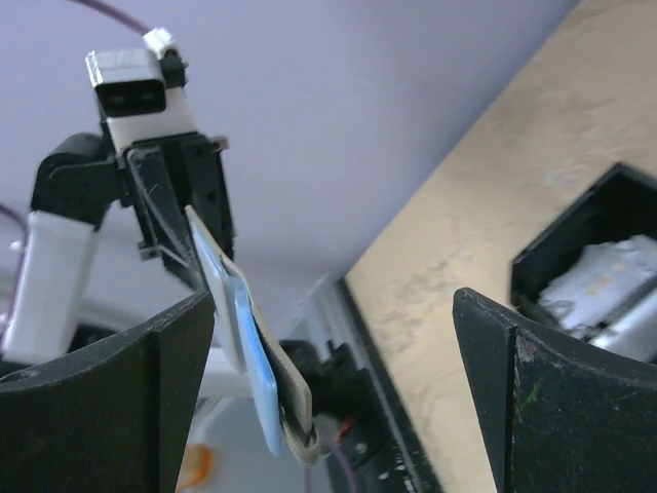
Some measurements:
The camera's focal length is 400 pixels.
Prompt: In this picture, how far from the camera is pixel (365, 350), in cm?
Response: 67.4 centimetres

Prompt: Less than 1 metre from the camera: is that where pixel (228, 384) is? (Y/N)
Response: Y

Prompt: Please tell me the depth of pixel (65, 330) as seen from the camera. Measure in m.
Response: 0.415 metres

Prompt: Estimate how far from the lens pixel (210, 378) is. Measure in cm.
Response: 50.4 centimetres

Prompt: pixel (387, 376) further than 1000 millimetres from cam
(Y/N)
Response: N

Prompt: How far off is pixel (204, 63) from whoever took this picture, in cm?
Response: 60.3 centimetres

